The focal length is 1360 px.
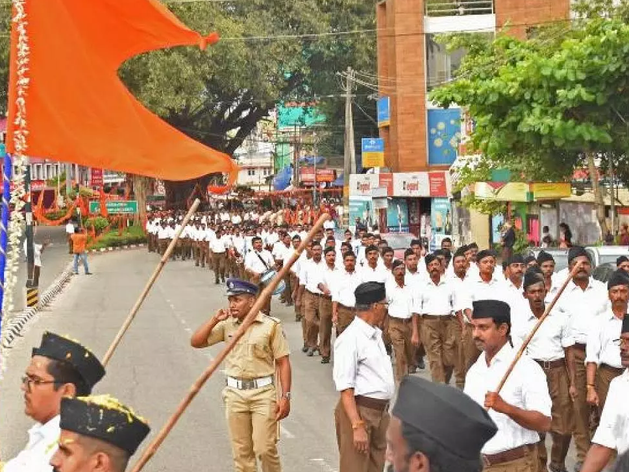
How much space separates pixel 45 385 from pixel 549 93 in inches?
819

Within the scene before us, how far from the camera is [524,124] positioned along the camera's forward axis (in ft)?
84.0

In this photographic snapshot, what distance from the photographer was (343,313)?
62.4 feet

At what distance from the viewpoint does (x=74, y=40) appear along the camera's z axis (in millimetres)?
7363

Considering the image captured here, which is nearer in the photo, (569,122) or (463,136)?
(569,122)

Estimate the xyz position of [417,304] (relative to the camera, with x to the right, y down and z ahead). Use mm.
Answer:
(1284, 848, 16868)

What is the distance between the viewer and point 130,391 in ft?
53.3

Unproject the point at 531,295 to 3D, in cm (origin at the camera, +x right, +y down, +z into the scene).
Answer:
(182, 50, 1136)

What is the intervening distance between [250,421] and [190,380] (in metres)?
7.55

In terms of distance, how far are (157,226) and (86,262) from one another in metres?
12.6

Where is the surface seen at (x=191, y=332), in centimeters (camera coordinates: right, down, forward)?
(-215, 169, 2372)

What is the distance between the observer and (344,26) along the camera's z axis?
66.9 meters

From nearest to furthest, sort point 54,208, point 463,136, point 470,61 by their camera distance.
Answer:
1. point 470,61
2. point 463,136
3. point 54,208

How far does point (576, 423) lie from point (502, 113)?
15444 mm

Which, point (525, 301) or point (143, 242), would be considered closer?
point (525, 301)

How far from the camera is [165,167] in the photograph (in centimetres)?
749

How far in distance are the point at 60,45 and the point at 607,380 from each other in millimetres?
5879

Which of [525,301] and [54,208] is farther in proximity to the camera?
[54,208]

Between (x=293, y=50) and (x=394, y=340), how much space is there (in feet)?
156

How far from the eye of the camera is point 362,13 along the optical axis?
221ft

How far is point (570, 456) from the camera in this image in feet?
41.8

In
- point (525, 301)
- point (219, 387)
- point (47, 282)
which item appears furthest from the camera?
point (47, 282)

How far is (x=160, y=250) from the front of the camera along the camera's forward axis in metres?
56.1
